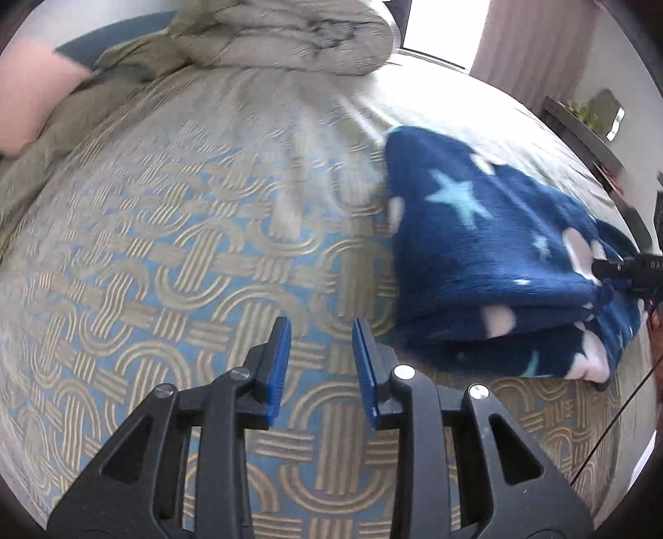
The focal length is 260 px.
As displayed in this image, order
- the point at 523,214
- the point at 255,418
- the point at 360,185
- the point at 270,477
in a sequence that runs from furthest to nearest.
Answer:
the point at 360,185 → the point at 523,214 → the point at 270,477 → the point at 255,418

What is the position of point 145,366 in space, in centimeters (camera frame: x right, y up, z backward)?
(-12.3, -7.0, -13.8)

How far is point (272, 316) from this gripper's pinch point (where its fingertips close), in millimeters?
52

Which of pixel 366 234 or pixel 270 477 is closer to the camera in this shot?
pixel 270 477

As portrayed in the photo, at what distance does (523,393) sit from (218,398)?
8.43 inches

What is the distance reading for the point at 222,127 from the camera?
1.030ft

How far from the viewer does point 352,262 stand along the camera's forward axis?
0.20m

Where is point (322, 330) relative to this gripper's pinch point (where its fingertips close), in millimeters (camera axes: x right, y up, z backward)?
(1, -8, -37)

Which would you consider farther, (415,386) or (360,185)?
(360,185)

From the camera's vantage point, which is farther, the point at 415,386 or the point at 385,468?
the point at 385,468

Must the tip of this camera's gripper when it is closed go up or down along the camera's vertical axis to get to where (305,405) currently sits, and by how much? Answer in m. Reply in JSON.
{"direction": "down", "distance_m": 0.049}

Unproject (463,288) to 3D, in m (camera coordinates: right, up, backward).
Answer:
(0.079, -0.013, -0.128)

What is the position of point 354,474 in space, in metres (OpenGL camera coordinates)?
(0.020, -0.123, -0.114)

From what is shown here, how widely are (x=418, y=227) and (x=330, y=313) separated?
84 mm

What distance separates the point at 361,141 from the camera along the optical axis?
1.034ft

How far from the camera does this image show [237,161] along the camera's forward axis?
26.5cm

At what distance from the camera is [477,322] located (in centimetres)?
12.7

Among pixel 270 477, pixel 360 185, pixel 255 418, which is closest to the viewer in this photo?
pixel 255 418

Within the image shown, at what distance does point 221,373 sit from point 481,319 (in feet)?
0.53

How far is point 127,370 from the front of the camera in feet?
0.44

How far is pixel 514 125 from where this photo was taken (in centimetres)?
52.9

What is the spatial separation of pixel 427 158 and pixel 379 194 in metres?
0.07

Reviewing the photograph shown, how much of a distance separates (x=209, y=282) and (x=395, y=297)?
140mm

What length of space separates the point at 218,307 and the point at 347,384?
0.334ft

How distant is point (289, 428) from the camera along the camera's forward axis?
13.0cm

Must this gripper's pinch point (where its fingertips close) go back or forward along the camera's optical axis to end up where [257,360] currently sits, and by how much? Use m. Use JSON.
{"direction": "back", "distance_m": 0.048}

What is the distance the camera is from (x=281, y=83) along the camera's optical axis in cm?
44.1
